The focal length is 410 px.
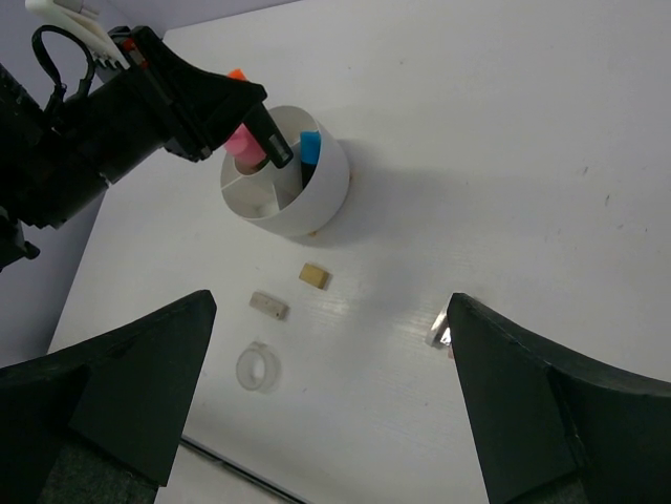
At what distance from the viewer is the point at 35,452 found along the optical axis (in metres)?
0.066

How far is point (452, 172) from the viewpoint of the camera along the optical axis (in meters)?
0.474

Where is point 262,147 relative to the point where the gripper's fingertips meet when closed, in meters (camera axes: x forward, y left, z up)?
(0.265, 0.077, 0.121)

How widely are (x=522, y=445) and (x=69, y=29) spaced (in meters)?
0.323

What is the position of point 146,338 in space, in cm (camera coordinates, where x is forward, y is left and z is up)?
(10.1, 4.9, -2.2)

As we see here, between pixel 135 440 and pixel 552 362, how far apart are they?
9.5 centimetres

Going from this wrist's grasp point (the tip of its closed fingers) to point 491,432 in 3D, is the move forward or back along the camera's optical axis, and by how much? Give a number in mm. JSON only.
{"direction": "back", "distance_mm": 44}

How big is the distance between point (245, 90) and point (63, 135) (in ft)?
0.482

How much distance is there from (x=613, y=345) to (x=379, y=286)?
234mm

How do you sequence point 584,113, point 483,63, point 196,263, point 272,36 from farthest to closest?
point 272,36 > point 196,263 > point 483,63 > point 584,113

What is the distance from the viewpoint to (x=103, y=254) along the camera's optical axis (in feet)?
2.456

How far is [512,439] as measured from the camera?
92 millimetres

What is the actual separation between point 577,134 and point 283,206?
32.1cm

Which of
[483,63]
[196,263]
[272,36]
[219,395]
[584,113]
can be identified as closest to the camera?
[584,113]

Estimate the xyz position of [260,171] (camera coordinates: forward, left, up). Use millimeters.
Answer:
(450, 92, 85)

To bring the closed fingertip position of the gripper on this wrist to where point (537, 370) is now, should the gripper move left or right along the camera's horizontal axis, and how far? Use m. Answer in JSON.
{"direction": "right", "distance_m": 0.044}

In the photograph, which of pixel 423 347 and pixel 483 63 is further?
pixel 483 63

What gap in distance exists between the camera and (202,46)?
786mm

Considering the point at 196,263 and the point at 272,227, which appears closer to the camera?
the point at 272,227

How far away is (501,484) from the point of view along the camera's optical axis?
98 mm

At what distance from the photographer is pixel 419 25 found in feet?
1.827

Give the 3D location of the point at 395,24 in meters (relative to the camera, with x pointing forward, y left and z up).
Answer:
(0.577, -0.072, 0.316)

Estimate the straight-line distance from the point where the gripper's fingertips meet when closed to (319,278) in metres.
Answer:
0.357

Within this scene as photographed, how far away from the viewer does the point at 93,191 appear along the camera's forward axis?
0.294 meters

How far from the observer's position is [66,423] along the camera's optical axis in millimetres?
72

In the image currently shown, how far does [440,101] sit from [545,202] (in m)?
0.184

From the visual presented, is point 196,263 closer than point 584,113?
No
